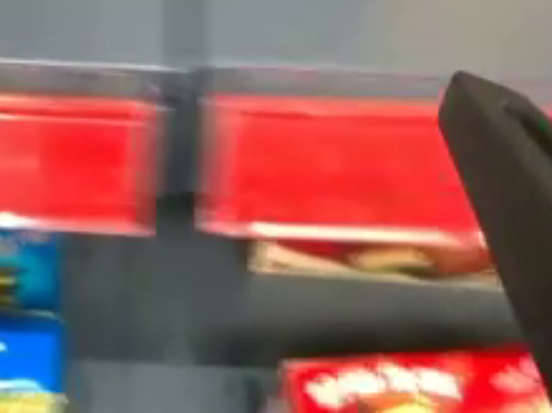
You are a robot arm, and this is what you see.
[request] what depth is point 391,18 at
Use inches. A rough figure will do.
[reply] Estimated at 10 inches.
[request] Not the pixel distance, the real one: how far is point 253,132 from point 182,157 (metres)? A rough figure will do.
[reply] The distance is about 0.02 metres.
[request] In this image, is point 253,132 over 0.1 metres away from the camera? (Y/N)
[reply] Y
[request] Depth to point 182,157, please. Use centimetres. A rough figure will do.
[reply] Maybe 23 centimetres.
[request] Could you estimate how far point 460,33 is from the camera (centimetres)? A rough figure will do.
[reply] About 24 centimetres from the camera.
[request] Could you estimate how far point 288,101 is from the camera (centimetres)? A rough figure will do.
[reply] Estimated at 22 centimetres.
